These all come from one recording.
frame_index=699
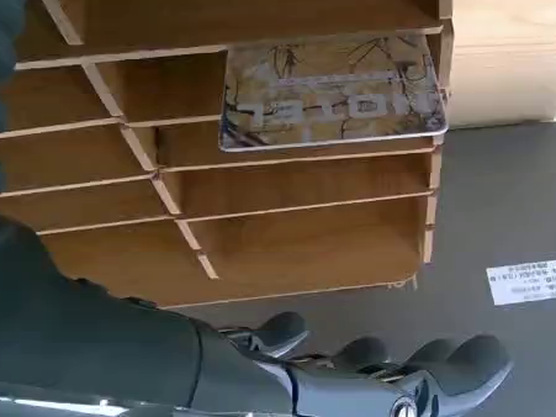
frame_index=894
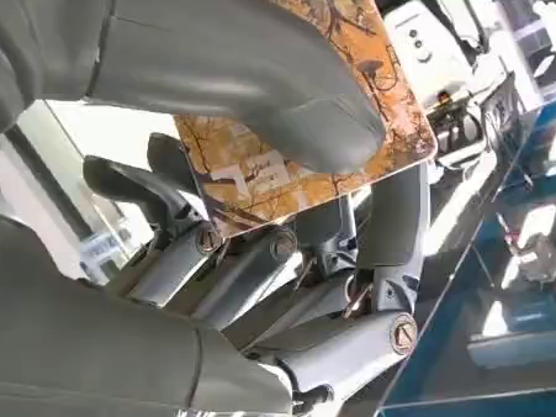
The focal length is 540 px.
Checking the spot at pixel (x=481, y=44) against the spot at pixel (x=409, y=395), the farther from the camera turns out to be the spot at pixel (x=409, y=395).
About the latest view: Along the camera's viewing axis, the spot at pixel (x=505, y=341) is 2.204 m out.
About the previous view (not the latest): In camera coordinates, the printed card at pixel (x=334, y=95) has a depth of 0.128 m.
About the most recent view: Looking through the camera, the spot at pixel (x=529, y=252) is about 1.940 m away.
